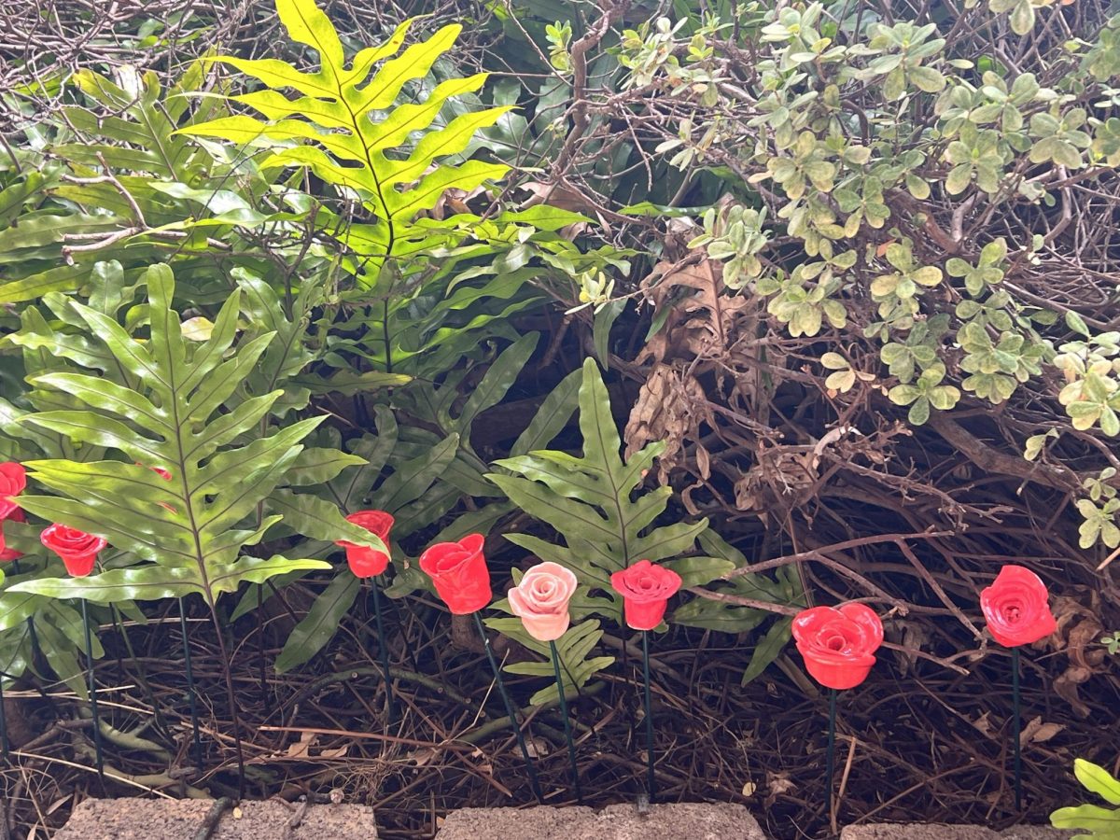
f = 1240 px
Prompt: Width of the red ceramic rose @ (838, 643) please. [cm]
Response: The red ceramic rose @ (838, 643): about 7.6 centimetres.

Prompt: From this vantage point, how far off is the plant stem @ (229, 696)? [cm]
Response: I'd say 121.9 centimetres.

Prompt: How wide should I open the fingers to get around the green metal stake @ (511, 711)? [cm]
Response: Roughly 0.7 centimetres.

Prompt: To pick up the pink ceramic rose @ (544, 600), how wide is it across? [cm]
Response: The pink ceramic rose @ (544, 600): about 7.1 centimetres.

